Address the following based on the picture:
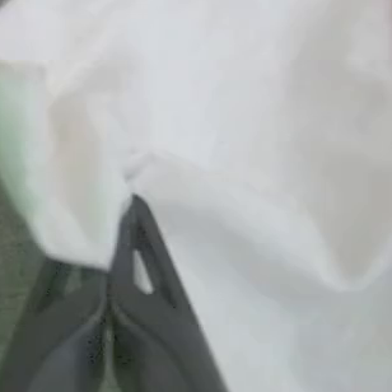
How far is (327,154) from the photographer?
0.159 meters

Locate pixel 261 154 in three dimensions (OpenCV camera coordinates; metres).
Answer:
(0.015, -0.010, 0.154)

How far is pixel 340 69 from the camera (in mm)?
169

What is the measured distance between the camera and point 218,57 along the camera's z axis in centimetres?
15.7

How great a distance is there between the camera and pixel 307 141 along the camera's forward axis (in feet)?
0.521

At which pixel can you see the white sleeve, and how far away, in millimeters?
(276, 116), 159 millimeters

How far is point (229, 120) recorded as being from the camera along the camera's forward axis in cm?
15.4

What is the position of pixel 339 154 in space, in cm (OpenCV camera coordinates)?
(3.4, -1.1, 15.9)

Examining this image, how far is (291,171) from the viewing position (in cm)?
15.5

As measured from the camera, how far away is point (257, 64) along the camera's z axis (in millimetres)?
162

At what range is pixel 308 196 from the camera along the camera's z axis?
0.152 meters
